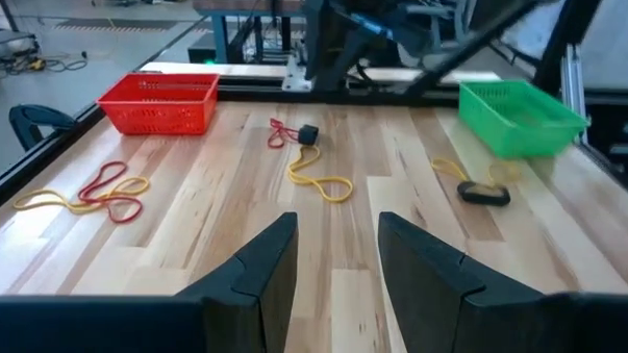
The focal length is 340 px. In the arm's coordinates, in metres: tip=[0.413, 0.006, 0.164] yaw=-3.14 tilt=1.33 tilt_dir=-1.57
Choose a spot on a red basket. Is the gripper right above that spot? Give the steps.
Red basket: pixel (157, 103)
Where the gripper would land: below the picture
Error right in the picture ≈ -0.220 m
Error up in the picture ≈ 0.347 m
Picture right, in the arm's axes = (cos(yaw), sin(yaw)) = (cos(-3.14), sin(-3.14)) = (-1.000, -0.002)
Picture up, in the arm's axes = (-sin(yaw), cos(yaw)) = (0.002, -1.000)
Move = error right · picture right + error up · picture up = -0.220 · (-1.000, -0.002) + 0.347 · (0.002, -1.000) = (0.221, -0.347) m
Target = tip + move = (0.413, 0.006) + (0.221, -0.347) = (0.634, -0.341) m
Distance to move = √(0.221² + (-0.347)²) = 0.411 m
Lined up (within 0.02 m)? 0.411 ≥ 0.02, so no
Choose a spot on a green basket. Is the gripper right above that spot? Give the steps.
Green basket: pixel (516, 131)
Where the gripper would land: below the picture
Error right in the picture ≈ 0.248 m
Error up in the picture ≈ 0.303 m
Picture right, in the arm's axes = (cos(yaw), sin(yaw)) = (cos(-3.14), sin(-3.14)) = (-1.000, -0.002)
Picture up, in the arm's axes = (-sin(yaw), cos(yaw)) = (0.002, -1.000)
Move = error right · picture right + error up · picture up = 0.248 · (-1.000, -0.002) + 0.303 · (0.002, -1.000) = (-0.247, -0.303) m
Target = tip + move = (0.413, 0.006) + (-0.247, -0.303) = (0.166, -0.297) m
Distance to move = √((-0.247)² + (-0.303)²) = 0.391 m
Lined up (within 0.02 m)? 0.391 ≥ 0.02, so no
